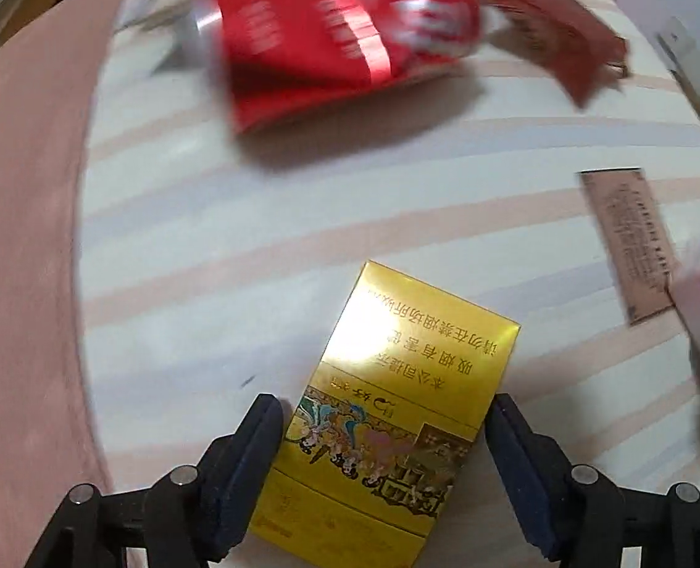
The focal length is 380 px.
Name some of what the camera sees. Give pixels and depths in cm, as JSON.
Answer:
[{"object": "yellow cigarette box", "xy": [392, 425], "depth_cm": 10.4}, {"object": "dark red snack wrapper", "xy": [559, 36], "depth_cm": 15.0}, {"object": "crushed red soda can", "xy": [343, 30], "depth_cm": 11.8}, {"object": "striped table", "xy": [257, 227], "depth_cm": 14.4}]

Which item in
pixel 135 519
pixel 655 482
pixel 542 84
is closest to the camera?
pixel 135 519

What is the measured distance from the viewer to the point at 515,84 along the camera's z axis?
166 millimetres

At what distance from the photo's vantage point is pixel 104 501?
0.198 feet

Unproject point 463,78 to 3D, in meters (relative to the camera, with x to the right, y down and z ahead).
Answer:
(0.055, -0.105, 0.165)

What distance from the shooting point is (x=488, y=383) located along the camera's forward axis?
10.5 cm

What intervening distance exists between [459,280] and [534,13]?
0.152 meters

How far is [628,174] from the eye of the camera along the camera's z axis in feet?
0.511

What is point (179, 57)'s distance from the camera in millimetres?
167

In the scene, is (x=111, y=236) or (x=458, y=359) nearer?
(x=458, y=359)

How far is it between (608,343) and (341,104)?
0.160 meters

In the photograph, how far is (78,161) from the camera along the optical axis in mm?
153

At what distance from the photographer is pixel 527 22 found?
151 mm

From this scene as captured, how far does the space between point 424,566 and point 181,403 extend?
0.370ft

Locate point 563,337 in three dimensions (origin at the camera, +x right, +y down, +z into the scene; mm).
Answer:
(87, 22, 136)

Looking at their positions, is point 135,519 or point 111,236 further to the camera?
point 111,236

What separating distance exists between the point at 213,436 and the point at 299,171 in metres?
0.109

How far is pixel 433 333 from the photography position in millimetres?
111
